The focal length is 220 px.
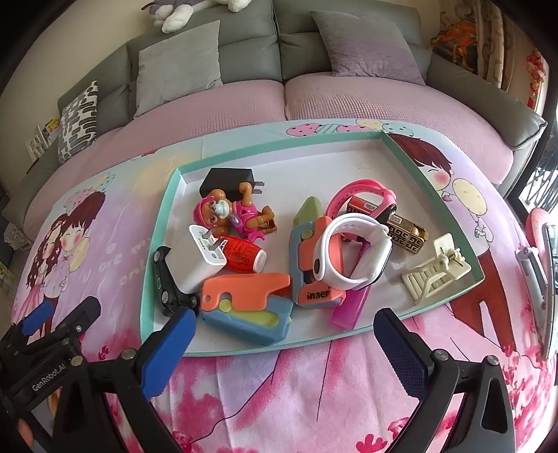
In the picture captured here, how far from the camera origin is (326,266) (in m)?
0.127

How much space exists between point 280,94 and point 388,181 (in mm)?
577

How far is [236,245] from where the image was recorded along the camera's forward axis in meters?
0.180

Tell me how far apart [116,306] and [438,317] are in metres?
0.325

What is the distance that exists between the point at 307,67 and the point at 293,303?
3.107 feet

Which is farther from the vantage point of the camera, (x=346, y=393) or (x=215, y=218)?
(x=215, y=218)

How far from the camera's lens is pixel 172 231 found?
0.224 m

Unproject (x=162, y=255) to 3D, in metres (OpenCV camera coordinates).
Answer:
(-0.108, 0.008, 0.172)

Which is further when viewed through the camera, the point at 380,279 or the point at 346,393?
the point at 380,279

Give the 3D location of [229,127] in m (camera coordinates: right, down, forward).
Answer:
(-0.115, -0.258, 0.405)

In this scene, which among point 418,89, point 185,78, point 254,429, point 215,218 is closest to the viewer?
point 254,429

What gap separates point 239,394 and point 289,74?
1035 mm

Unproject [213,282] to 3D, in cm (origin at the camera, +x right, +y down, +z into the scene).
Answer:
(-5.4, 2.9, 16.2)

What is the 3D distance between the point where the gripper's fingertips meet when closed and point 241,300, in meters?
0.040

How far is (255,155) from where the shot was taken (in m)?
0.261

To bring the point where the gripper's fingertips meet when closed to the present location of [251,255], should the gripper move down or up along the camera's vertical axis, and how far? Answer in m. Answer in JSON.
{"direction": "up", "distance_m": 0.029}

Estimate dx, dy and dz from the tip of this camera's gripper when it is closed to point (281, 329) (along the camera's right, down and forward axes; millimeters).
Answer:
(-2, 21, 13)

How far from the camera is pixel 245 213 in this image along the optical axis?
0.631 ft

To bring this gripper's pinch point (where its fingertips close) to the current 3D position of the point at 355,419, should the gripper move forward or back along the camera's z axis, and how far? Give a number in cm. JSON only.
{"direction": "back", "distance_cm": 1.8}

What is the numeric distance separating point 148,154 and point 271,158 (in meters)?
0.308

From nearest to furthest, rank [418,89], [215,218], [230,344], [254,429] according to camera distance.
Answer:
[254,429] → [230,344] → [215,218] → [418,89]

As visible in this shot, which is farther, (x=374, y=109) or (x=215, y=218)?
(x=374, y=109)

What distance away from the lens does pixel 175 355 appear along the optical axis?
8.1cm

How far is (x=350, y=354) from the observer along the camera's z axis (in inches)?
5.53

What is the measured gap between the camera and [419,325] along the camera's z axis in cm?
14.0

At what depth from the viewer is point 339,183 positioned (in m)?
0.235

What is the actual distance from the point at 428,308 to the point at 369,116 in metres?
0.423
